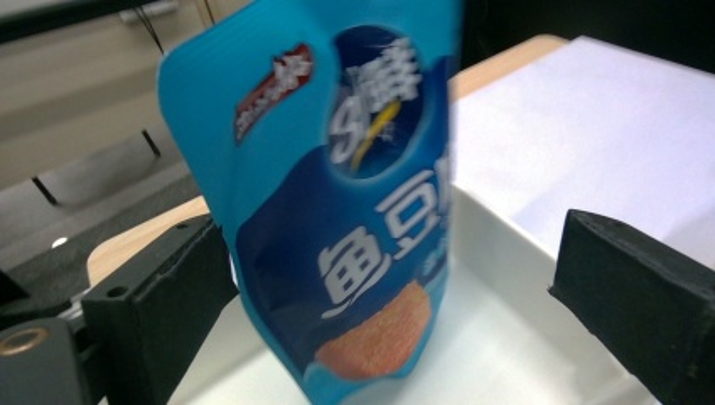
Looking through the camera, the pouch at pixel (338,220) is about 6in away.
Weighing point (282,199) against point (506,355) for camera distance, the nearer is point (282,199).
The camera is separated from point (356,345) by 8in.
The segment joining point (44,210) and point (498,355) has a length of 69in.
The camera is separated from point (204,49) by 4in.
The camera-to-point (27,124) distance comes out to 43in.
